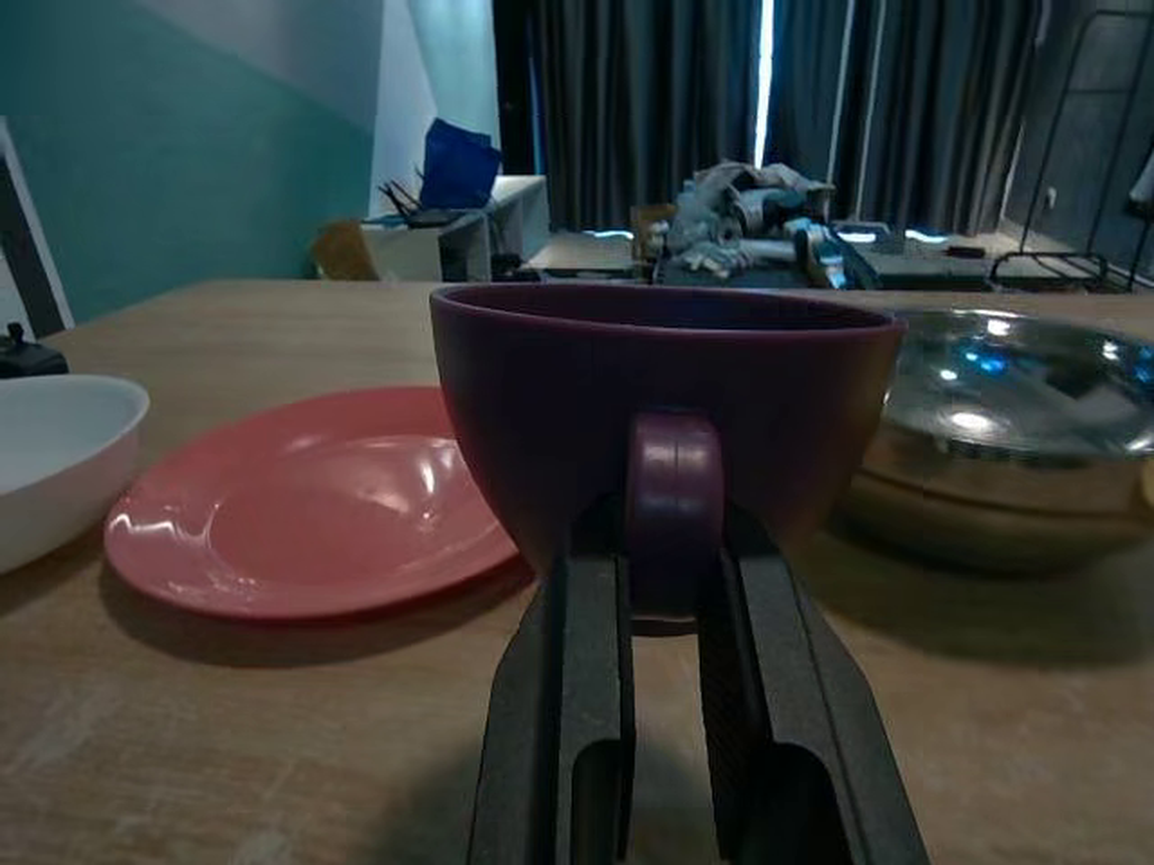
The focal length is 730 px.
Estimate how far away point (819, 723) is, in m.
0.07
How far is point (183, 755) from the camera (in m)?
0.19
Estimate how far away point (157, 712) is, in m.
0.21
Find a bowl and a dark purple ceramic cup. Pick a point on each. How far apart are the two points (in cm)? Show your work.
Bowl: pixel (1023, 464), depth: about 22.8 cm
Dark purple ceramic cup: pixel (554, 370), depth: about 11.0 cm
Gap across the image: about 14.4 cm
Depth gap = 22.8 - 11.0 = 11.8 cm
Distance = sqrt(gap across the image^2 + depth gap^2) = sqrt(14.4^2 + 11.8^2) = 18.6 cm
